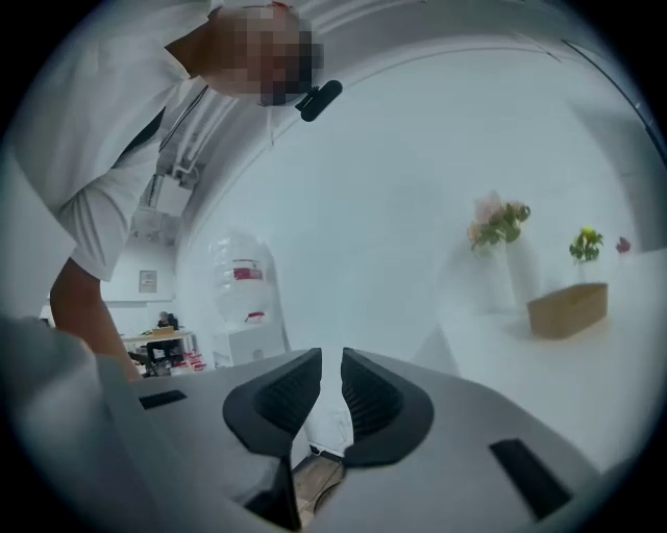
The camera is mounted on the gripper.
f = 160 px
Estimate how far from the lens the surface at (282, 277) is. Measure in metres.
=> 0.813 m
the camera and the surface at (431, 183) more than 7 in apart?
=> Yes
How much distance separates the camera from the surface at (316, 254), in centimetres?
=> 70.9 cm
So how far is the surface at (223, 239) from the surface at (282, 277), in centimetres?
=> 37.2 cm
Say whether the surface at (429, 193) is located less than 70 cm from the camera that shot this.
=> Yes
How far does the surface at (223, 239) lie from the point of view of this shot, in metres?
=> 0.710 m
